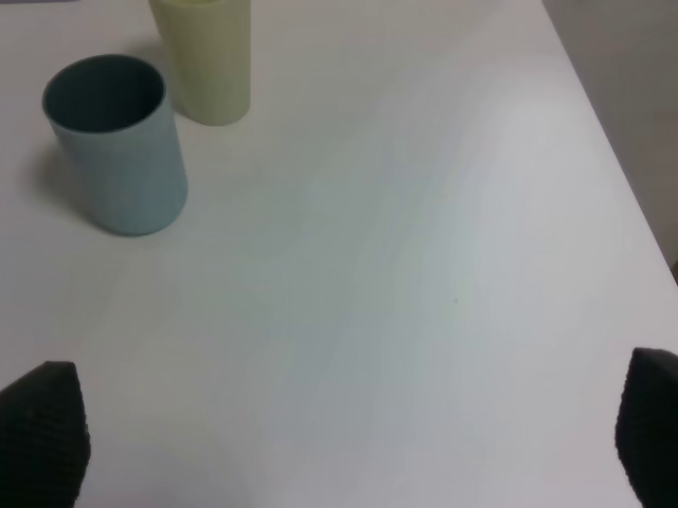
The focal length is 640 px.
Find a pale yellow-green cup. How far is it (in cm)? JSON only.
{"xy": [203, 58], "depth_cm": 43.1}
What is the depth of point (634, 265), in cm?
43.0
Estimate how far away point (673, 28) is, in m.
0.78
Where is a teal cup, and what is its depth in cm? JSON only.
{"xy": [117, 147], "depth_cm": 35.2}
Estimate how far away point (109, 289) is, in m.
0.41
